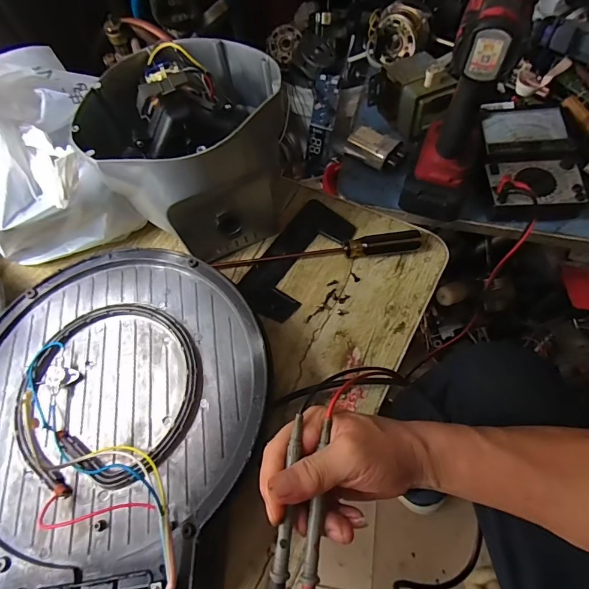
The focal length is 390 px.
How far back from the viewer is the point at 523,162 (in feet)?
1.675

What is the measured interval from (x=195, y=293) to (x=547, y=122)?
52.3 centimetres

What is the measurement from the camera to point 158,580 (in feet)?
0.967

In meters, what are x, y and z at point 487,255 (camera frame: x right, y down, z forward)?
(0.404, -0.081, 0.821)

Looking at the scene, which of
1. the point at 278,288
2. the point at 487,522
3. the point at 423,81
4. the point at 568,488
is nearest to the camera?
the point at 568,488

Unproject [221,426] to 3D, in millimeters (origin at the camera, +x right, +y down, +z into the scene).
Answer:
(-66, 119, 353)

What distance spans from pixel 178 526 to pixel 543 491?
281mm

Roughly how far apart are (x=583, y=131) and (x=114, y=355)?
0.666 metres

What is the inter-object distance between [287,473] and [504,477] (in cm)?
16.6

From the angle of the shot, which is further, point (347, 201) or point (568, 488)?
point (347, 201)

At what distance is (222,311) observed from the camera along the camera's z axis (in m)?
0.405

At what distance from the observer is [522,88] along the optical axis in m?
0.548

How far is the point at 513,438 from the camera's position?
30.5cm

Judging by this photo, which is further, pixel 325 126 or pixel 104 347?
pixel 325 126

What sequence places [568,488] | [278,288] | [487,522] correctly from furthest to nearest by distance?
[278,288] → [487,522] → [568,488]

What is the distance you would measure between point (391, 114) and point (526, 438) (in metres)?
0.491

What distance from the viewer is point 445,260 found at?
484 millimetres

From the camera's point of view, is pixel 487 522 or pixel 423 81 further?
pixel 423 81

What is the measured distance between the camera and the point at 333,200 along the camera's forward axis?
1.788 feet

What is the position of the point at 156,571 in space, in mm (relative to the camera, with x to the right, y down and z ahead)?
(-105, 210, 298)

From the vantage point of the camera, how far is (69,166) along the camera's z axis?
0.397 metres

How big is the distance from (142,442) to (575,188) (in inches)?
22.25

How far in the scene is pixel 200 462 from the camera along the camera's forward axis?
340 mm
